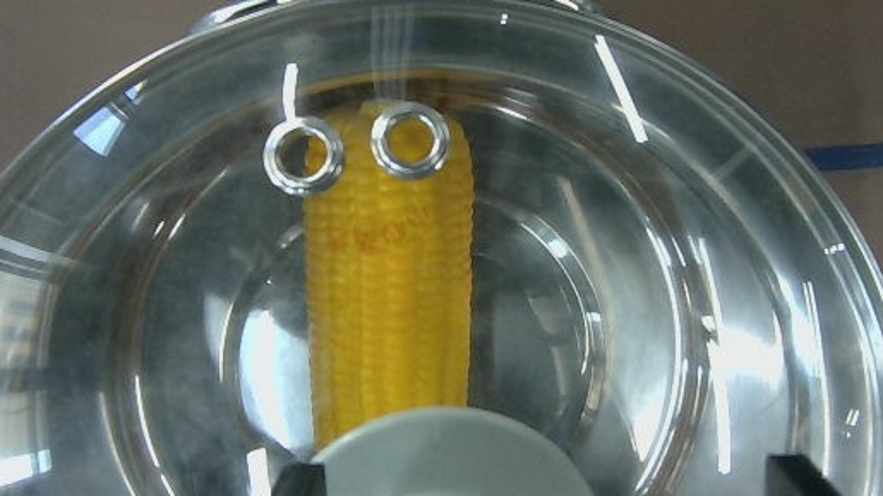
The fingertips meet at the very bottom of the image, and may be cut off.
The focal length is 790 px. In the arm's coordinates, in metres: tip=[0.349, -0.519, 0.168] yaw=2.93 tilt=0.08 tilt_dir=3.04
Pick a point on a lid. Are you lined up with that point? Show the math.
Lid: pixel (386, 193)
Where the gripper would land: (544, 481)
Gap right in the picture ≈ -0.033 m
Gap up in the picture ≈ 0.053 m
Picture right, in the arm's axes = (cos(yaw), sin(yaw)) = (cos(2.93), sin(2.93)) = (-0.978, 0.210)
Picture up, in the arm's axes = (-sin(yaw), cos(yaw)) = (-0.210, -0.978)
Move = gap right × picture right + gap up × picture up = -0.033 × (-0.978, 0.210) + 0.053 × (-0.210, -0.978) = (0.021, -0.059) m
Goal = tip + move = (0.349, -0.519) + (0.021, -0.059) = (0.370, -0.578) m
Distance to move = √(0.021² + (-0.059)²) = 0.063 m
Lined up (within 0.02 m)? 0.063 ≥ 0.02, so no
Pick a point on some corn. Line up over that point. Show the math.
Corn: pixel (386, 239)
Where the gripper would land: (544, 481)
Gap right in the picture ≈ -0.034 m
Gap up in the picture ≈ 0.040 m
Picture right, in the arm's axes = (cos(yaw), sin(yaw)) = (cos(2.93), sin(2.93)) = (-0.978, 0.210)
Picture up, in the arm's axes = (-sin(yaw), cos(yaw)) = (-0.210, -0.978)
Move = gap right × picture right + gap up × picture up = -0.034 × (-0.978, 0.210) + 0.040 × (-0.210, -0.978) = (0.025, -0.046) m
Goal = tip + move = (0.349, -0.519) + (0.025, -0.046) = (0.374, -0.565) m
Distance to move = √(0.025² + (-0.046)²) = 0.052 m
Already lined up (within 0.02 m)? 0.052 ≥ 0.02, so no
